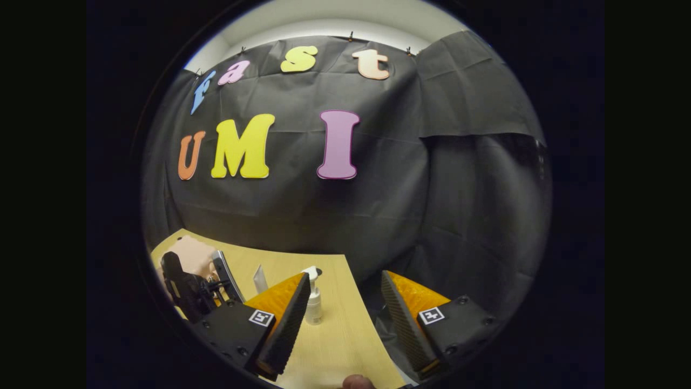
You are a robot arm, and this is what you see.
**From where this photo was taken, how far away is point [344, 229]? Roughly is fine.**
about 82 cm

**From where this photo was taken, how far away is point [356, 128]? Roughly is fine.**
about 71 cm

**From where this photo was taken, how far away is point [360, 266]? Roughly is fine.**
about 89 cm

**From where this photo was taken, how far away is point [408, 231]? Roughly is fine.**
about 88 cm

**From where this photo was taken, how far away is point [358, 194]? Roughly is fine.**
about 79 cm

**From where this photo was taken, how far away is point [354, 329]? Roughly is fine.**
about 40 cm

